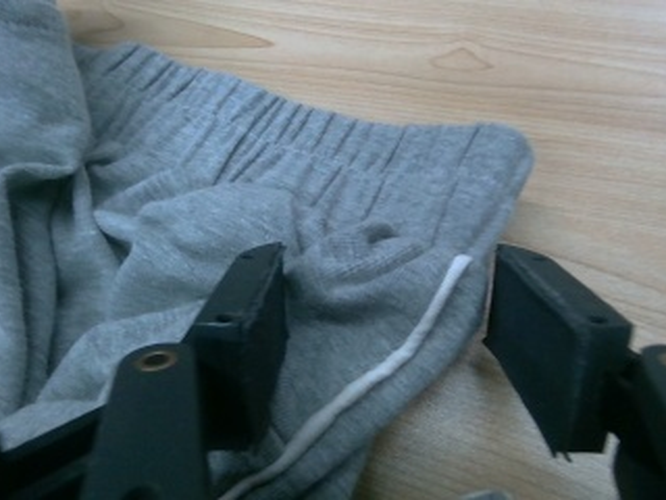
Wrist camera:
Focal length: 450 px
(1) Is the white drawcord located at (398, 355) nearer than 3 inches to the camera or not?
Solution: nope
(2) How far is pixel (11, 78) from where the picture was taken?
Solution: It's about 5.4 inches away.
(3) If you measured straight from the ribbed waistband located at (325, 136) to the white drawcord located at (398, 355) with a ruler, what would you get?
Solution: I'd say 3.2 inches.
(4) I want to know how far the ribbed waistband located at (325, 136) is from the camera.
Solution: Its depth is about 5.8 inches.
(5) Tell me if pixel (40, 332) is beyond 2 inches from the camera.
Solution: yep
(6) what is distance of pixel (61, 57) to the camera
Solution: Around 6.1 inches.
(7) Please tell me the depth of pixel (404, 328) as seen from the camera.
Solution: Around 3.8 inches.
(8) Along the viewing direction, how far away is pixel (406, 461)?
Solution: About 4.4 inches from the camera.
